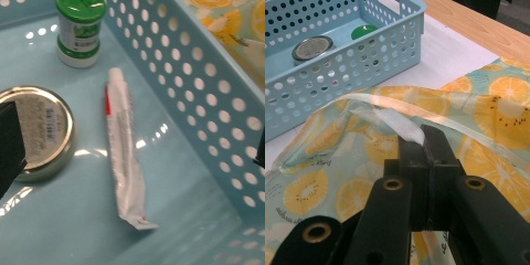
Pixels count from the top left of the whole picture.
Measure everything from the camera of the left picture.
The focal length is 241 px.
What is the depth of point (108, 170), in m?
0.189
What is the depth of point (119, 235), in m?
0.171
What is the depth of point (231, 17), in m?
0.224
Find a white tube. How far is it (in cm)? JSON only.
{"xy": [125, 160], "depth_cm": 17.3}
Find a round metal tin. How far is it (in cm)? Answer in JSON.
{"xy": [41, 129], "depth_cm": 16.9}
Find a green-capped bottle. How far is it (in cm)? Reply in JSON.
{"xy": [80, 30], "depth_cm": 18.8}
